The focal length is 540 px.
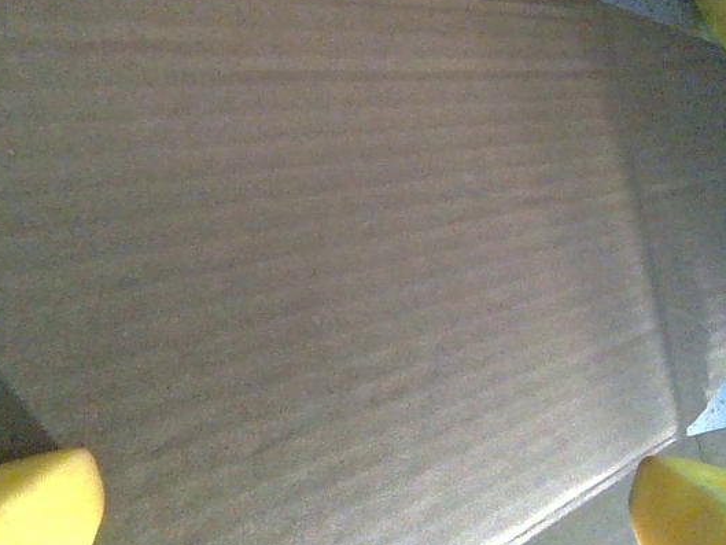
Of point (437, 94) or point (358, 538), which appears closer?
point (358, 538)

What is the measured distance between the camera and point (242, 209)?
116 mm

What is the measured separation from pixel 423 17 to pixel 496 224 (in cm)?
6.1

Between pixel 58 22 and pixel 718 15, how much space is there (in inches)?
9.43

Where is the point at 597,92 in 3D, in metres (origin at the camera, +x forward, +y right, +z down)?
(0.186, 0.081, -0.062)

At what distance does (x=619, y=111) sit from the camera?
7.55 inches

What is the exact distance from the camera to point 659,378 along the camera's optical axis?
0.619 feet

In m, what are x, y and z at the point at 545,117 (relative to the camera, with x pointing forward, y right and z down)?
(0.170, 0.058, -0.049)

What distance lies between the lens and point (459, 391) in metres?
0.142

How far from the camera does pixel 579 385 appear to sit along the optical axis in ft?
0.546

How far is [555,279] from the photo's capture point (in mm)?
165

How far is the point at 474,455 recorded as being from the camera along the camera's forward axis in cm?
14.2

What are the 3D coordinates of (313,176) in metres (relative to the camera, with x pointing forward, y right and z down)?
(0.126, -0.012, -0.022)

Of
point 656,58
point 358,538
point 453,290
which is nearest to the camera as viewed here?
point 358,538

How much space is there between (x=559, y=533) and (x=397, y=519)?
0.059 meters

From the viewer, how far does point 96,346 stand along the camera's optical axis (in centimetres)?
9.9

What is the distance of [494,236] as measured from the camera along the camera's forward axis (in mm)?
154

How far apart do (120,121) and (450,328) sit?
0.302 ft

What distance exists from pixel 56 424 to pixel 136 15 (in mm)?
82

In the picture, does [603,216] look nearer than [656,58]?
Yes

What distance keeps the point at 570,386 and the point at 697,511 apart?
9.1 cm

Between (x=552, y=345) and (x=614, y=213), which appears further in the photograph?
(x=614, y=213)

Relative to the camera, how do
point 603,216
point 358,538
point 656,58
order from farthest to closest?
point 656,58
point 603,216
point 358,538
